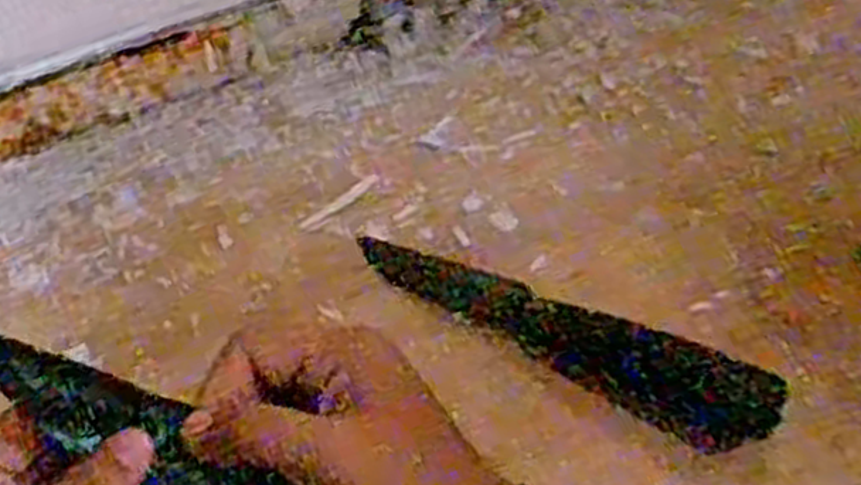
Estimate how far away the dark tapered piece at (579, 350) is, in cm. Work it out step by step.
Opposite edges: (357, 245), (782, 421)
Real size ≈ 21.1 cm
Size in the image = √((782 − 357)² + (421 − 245)²) = 460 px
Focal length ≈ 1100 px
Distance = focal length × real size ÷ size in the image = 1100 × 21.1 ÷ 460 = 50.5 cm
